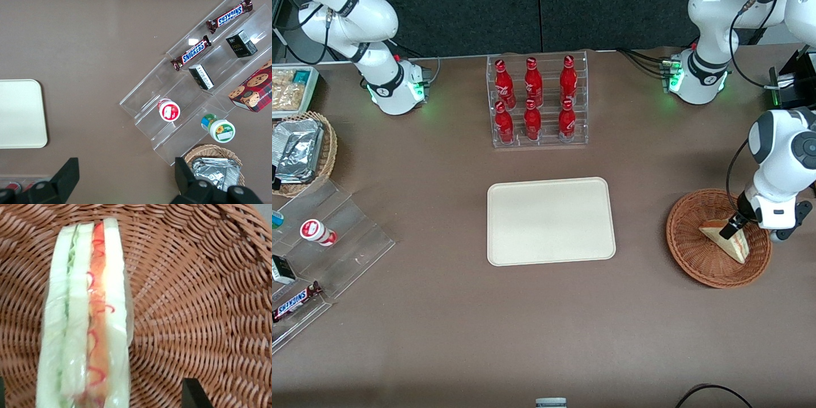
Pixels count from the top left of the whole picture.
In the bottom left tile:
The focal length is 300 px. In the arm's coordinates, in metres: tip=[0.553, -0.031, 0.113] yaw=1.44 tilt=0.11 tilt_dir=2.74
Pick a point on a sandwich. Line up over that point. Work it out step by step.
Sandwich: pixel (89, 328)
Going straight down, the gripper lands at: (95, 382)
Error right in the image ≈ -0.004 m
Error up in the image ≈ 0.028 m
Image right, in the arm's axes = (cos(yaw), sin(yaw)) = (cos(1.44), sin(1.44)) = (0.130, 0.991)
Image up, in the arm's axes = (-sin(yaw), cos(yaw)) = (-0.991, 0.130)
Move = error right · image right + error up · image up = -0.004 · (0.130, 0.991) + 0.028 · (-0.991, 0.130) = (-0.028, 0.000) m
Goal = tip + move = (0.553, -0.031) + (-0.028, 0.000) = (0.525, -0.031) m
Length of the move = √((-0.028)² + 0.000²) = 0.028 m
Lined up to begin with (within 0.02 m)? 0.028 ≥ 0.02, so no
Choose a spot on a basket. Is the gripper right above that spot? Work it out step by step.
Basket: pixel (218, 290)
Going straight down, the gripper lands at: (95, 382)
Error right in the image ≈ 0.103 m
Error up in the image ≈ 0.041 m
Image right, in the arm's axes = (cos(yaw), sin(yaw)) = (cos(1.44), sin(1.44)) = (0.130, 0.991)
Image up, in the arm's axes = (-sin(yaw), cos(yaw)) = (-0.991, 0.130)
Move = error right · image right + error up · image up = 0.103 · (0.130, 0.991) + 0.041 · (-0.991, 0.130) = (-0.027, 0.107) m
Goal = tip + move = (0.553, -0.031) + (-0.027, 0.107) = (0.526, 0.076) m
Length of the move = √((-0.027)² + 0.107²) = 0.110 m
Lined up (within 0.02 m)? 0.110 ≥ 0.02, so no
